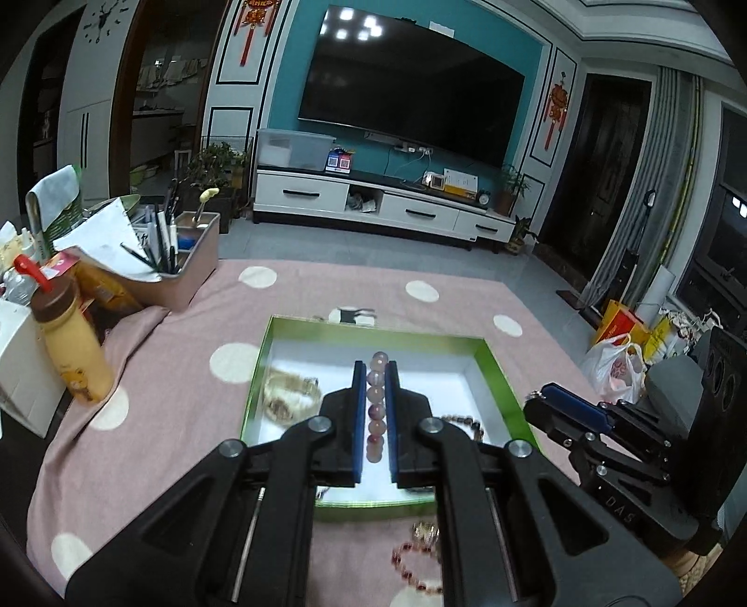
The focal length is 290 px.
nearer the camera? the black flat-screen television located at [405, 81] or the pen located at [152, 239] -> The pen.
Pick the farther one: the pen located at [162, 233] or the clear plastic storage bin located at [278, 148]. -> The clear plastic storage bin.
